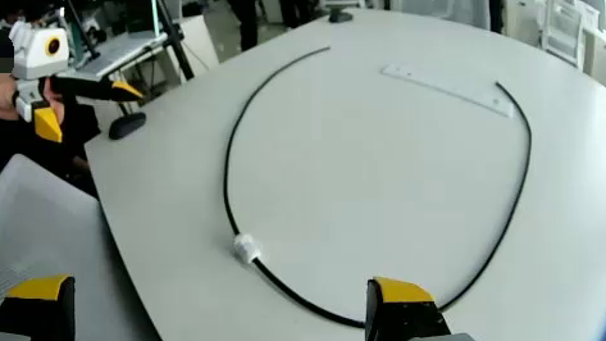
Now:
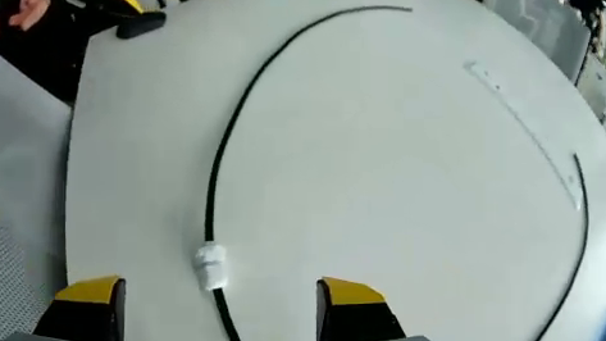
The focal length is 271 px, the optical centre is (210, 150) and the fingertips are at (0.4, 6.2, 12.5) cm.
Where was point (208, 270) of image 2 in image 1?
[245, 250]
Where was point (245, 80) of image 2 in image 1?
[223, 143]
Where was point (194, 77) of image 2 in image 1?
[185, 152]
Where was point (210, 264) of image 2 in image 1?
[244, 246]
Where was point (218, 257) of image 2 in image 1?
[247, 240]
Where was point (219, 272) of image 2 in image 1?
[251, 248]
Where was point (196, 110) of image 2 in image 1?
[194, 172]
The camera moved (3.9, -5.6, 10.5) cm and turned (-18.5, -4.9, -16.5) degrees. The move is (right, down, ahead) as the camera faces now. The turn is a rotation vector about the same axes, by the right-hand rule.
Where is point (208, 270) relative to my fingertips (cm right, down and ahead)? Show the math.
Match in image 1: (245, 250)
Lens distortion: small
Without the rotation = (245, 250) rotated by (18.5, 4.9, 16.5) degrees = (249, 169)
Disparity in y = 169 - 270 = -101 px
Pixels from centre = 169 - 150 = 19 px
Depth = (focal length · move down - pixels from centre · move ahead) / disparity = (271 · (-5.6) - 19 · 10.5) / (-101) = (-1517.6 - 199.5) / (-101) = -1717.1 / (-101) = 17.0 cm
Right of the camera ≈ -0.1 cm
Down from the camera ≈ 8.0 cm
Offset = (right, down, depth) - fingertips = (-0.1, 8.0, 17.0) - (0.4, 6.2, 12.5) = (-0.5, 1.8, 4.5) cm
Between the fingers? no
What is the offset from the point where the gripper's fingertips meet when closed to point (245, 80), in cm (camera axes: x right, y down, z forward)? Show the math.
Match in image 1: (223, 143)
Lens distortion: too large to triangulate
Depth ≈ 30.6 cm
Right of the camera ≈ 4.1 cm
Down from the camera ≈ -8.2 cm
Offset = (right, down, depth) - fingertips = (4.1, -8.2, 30.6) - (0.4, 6.2, 12.5) = (3.7, -14.4, 18.1) cm
Between the fingers? no
